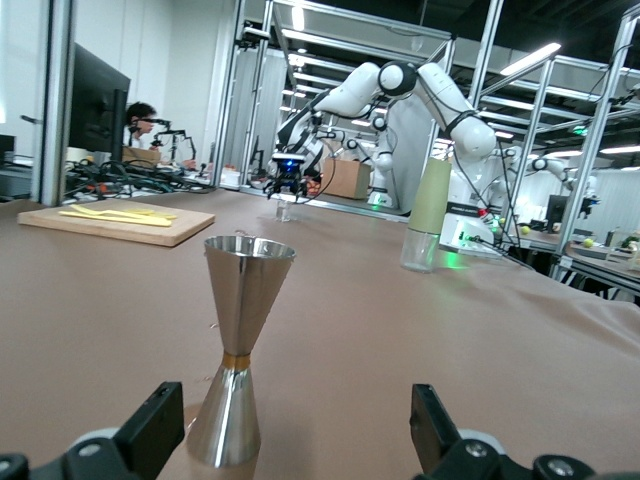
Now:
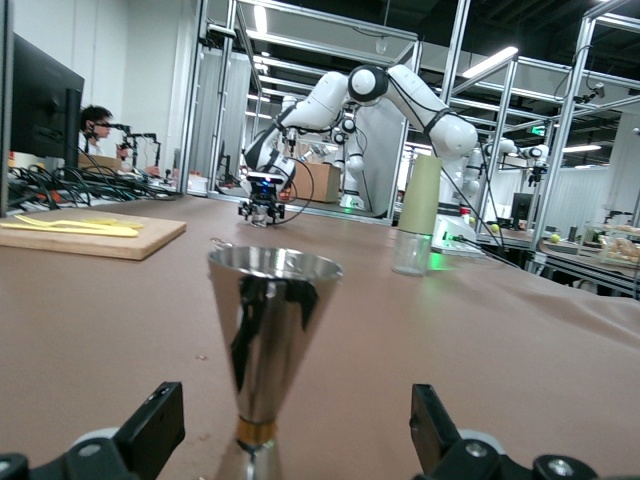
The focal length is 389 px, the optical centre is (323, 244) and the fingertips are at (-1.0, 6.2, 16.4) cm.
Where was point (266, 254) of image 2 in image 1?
[248, 241]
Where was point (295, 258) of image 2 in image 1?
[268, 245]
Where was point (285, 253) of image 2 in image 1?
[262, 241]
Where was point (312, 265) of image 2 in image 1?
[277, 250]
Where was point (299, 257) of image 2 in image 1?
[274, 243]
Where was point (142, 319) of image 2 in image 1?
[169, 294]
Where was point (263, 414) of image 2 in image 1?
[240, 349]
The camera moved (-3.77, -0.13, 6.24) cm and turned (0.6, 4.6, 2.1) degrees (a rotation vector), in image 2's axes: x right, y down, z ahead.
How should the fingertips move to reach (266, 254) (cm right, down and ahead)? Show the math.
In image 1: (248, 241)
Lens distortion: small
Without the rotation = (248, 241) rotated by (-0.6, -4.6, -2.1) degrees = (215, 248)
Parallax in x = 215 − 266 = -51 px
Pixels from centre = 215 − 323 = -108 px
Depth = (focal length × move right − pixels from centre × move ahead) / parallax = (389 × (-3.77) − (-108) × 6.24) / (-51) = (-1466.53 − (-673.92)) / (-51) = -792.61 / (-51) = 15.5 cm
Right of the camera = (x − centre x) × depth / focal length = (266 − 323) × 15.5 / 389 = -2.3 cm
Down from the camera = (y − centre y) × depth / focal length = (254 − 244) × 15.5 / 389 = 0.4 cm
Offset = (right, down, depth) − fingertips = (-2.3, 0.4, 15.5) − (-1.0, 6.2, 16.4) = (-1.3, -5.8, -0.9) cm
Would closing now pinch that exact spot? no
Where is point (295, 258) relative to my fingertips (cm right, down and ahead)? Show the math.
In image 1: (268, 245)
Lens distortion: small
Without the rotation = (268, 245) rotated by (-0.6, -4.6, -2.1) degrees = (236, 252)
Parallax in x = 236 − 295 = -59 px
Pixels from centre = 236 − 323 = -87 px
Depth = (focal length × move right − pixels from centre × move ahead) / parallax = (389 × (-3.77) − (-87) × 6.24) / (-59) = (-1466.53 − (-542.88)) / (-59) = -923.65 / (-59) = 15.7 cm
Right of the camera = (x − centre x) × depth / focal length = (295 − 323) × 15.7 / 389 = -1.1 cm
Down from the camera = (y − centre y) × depth / focal length = (258 − 244) × 15.7 / 389 = 0.6 cm
Offset = (right, down, depth) − fingertips = (-1.1, 0.6, 15.7) − (-1.0, 6.2, 16.4) = (-0.1, -5.6, -0.7) cm
Would closing now pinch that exact spot? no
